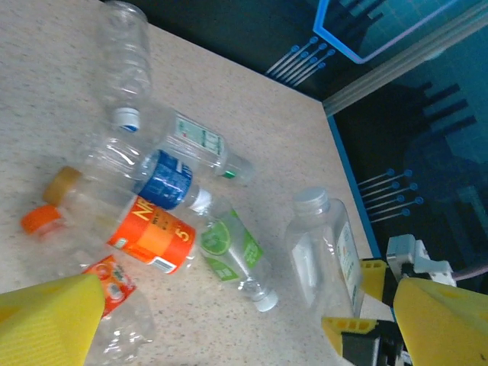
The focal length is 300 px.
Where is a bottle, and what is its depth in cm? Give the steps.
Pixel: (321, 247)
Endpoints: (306, 188), (339, 316)
Span in pixels = √((339 - 306)² + (316 - 188)²) = 132 px
Real span ≈ 14.9 cm
Depth = focal length · real span / span in pixels = 300 · 14.9 / 132 = 33.9 cm
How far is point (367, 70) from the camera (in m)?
0.784
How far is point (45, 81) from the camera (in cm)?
33.8
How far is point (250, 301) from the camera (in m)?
0.422
